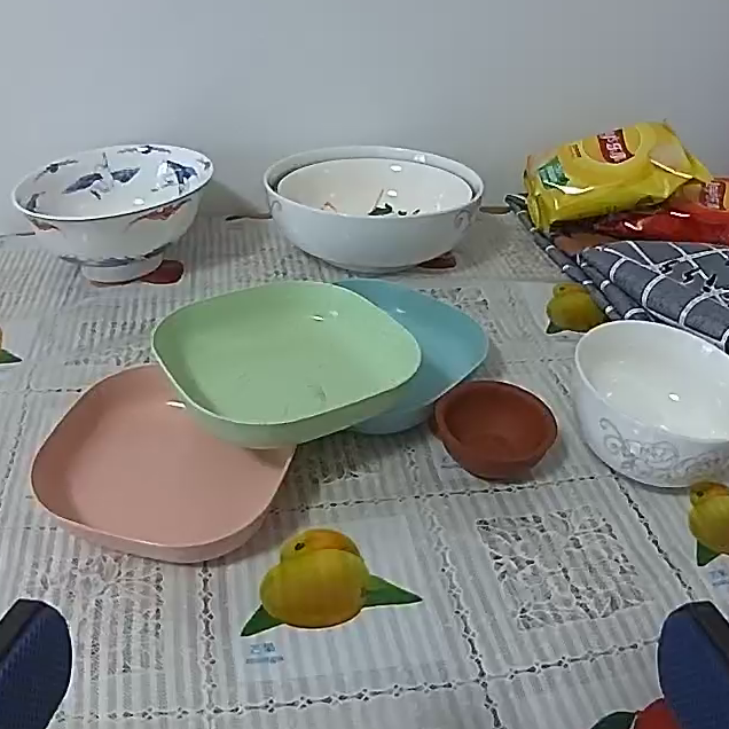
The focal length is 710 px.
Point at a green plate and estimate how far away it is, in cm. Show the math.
Pixel: (285, 361)
Edge pixels: (180, 393), (403, 326)
Span in the image = sqrt((403 - 180)**2 + (393 - 326)**2) = 233 px
True span ~ 13.7 cm
Distance from the camera = focal length * true span / span in the image = 710 * 13.7 / 233 = 41.7 cm
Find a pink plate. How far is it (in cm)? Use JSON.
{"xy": [133, 476], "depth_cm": 38.7}
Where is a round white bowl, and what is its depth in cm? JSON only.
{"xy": [107, 221], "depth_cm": 50.0}
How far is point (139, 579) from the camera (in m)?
0.336
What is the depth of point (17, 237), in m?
0.648
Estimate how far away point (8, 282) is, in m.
0.574
